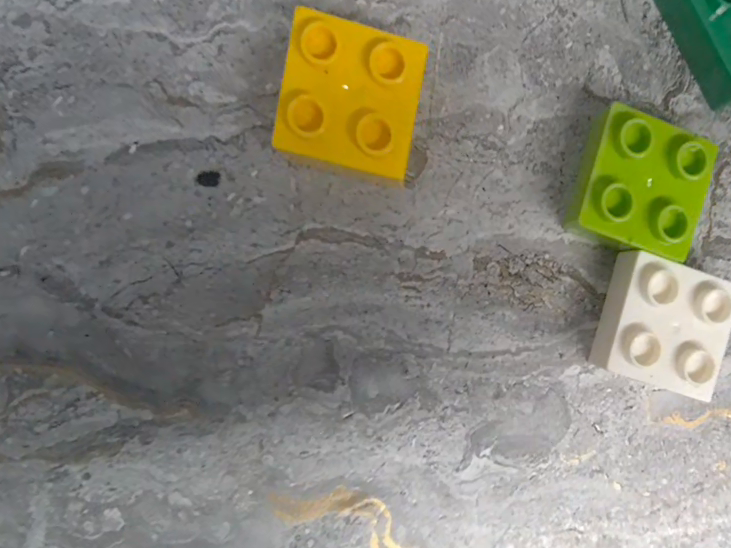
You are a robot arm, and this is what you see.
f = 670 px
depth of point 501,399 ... 19.0 cm
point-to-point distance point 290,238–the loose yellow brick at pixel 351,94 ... 4.1 cm
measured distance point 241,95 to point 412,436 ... 9.6 cm
